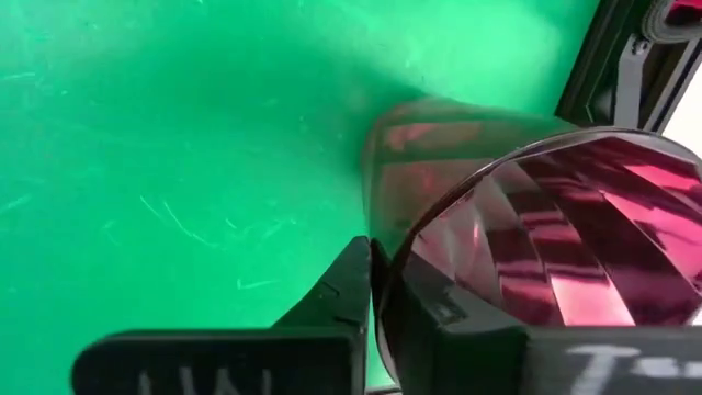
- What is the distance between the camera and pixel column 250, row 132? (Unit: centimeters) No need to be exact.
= 17
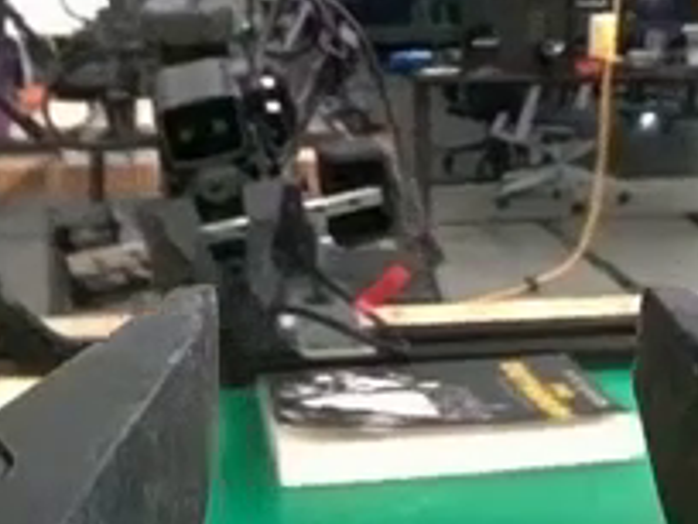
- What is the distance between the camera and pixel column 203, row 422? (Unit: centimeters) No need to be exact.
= 10
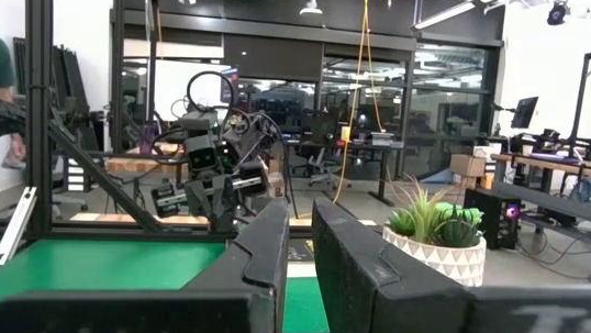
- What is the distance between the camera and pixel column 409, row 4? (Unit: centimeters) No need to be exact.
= 508
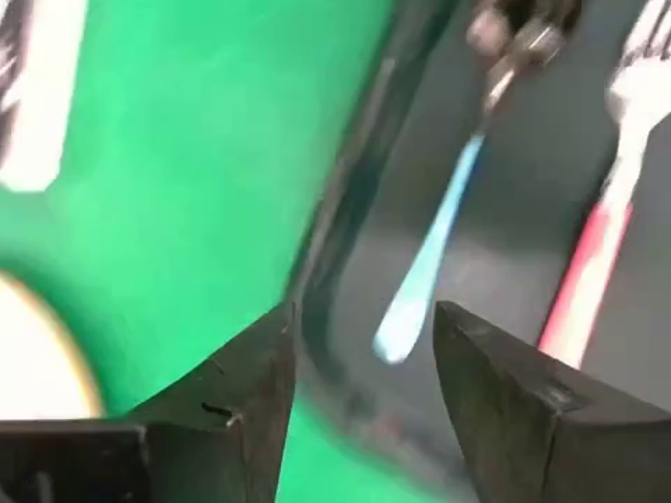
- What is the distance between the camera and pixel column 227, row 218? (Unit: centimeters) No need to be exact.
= 26
